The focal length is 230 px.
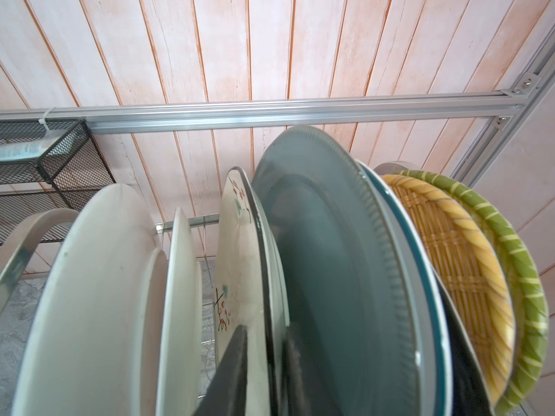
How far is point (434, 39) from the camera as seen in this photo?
1.240ft

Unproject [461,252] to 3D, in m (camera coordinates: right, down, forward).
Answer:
(0.112, 0.025, 0.146)

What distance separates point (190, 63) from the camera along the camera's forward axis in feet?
1.203

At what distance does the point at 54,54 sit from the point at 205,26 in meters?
0.235

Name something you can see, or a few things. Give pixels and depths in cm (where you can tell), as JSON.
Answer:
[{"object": "woven yellow plate", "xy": [454, 252], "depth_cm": 15.0}, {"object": "cream floral plate", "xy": [236, 252]}, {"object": "grey plate", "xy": [327, 252]}]

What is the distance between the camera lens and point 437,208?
16.1 cm

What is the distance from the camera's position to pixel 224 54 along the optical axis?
364 mm

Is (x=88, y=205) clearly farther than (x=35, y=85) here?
No

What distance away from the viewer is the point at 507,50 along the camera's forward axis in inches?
15.61

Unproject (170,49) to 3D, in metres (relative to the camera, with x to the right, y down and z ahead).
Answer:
(-0.167, -0.230, 0.352)

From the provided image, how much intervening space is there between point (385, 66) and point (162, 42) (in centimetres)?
36.2

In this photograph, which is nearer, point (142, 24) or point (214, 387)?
point (214, 387)

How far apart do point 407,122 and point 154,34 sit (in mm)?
465

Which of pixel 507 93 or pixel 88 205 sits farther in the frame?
pixel 507 93

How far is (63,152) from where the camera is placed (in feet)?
1.077

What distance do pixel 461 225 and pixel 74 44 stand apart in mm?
516

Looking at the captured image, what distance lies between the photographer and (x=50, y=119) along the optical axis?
0.359m

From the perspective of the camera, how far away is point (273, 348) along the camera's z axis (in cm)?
8.1
